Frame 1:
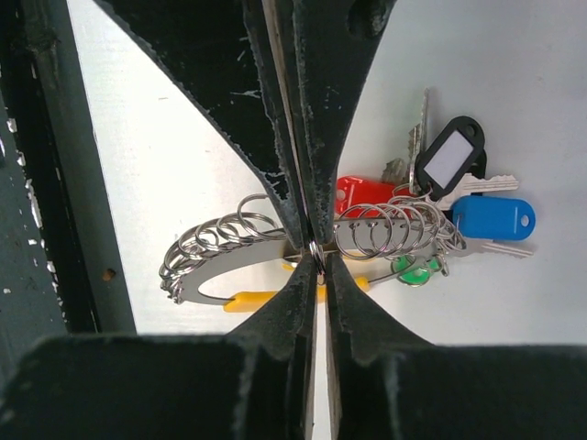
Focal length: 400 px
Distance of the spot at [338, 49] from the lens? 2.5 inches
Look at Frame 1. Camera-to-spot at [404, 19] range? 7.3 inches
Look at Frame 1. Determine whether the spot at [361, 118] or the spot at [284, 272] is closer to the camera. the spot at [361, 118]
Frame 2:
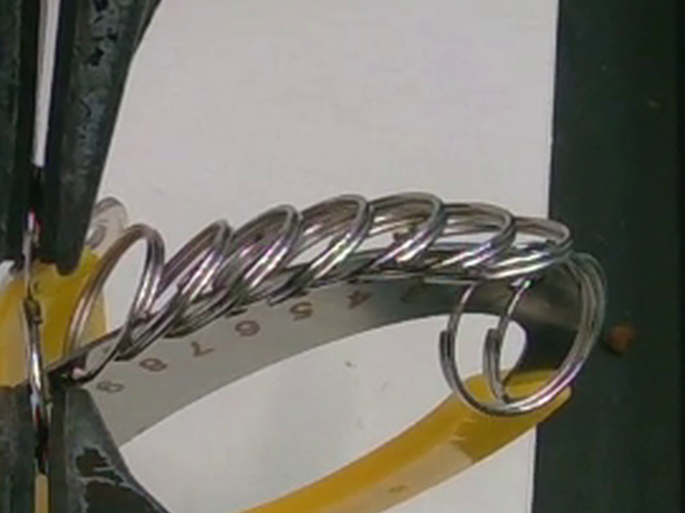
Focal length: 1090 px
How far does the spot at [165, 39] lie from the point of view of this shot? 13.0 inches
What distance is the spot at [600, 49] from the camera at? 13.2 inches
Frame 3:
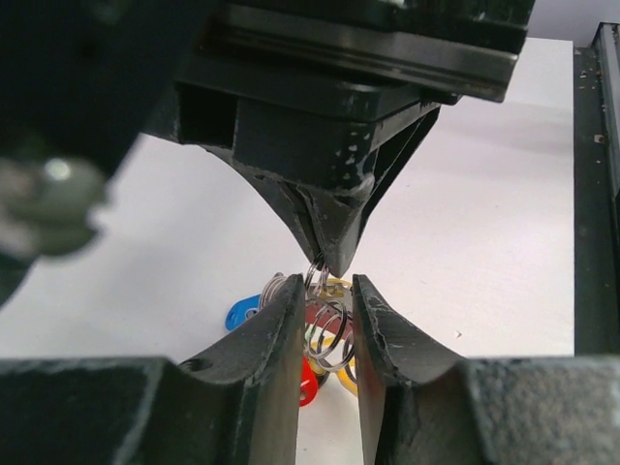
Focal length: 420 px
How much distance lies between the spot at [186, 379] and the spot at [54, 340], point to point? 12.3 inches
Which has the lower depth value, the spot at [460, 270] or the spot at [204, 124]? the spot at [204, 124]
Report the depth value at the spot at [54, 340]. 11.8 inches
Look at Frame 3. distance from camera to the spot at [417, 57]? 2.4 inches
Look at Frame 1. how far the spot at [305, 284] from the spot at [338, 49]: 2.6 inches
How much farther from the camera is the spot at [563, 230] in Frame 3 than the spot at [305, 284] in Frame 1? 8.2 inches
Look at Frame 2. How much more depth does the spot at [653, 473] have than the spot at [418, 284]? 5.2 inches
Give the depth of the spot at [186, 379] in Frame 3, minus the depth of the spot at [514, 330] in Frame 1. -7.4 inches
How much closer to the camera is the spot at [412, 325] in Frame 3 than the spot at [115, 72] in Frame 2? 0.9 inches
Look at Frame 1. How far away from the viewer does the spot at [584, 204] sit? 7.9 inches
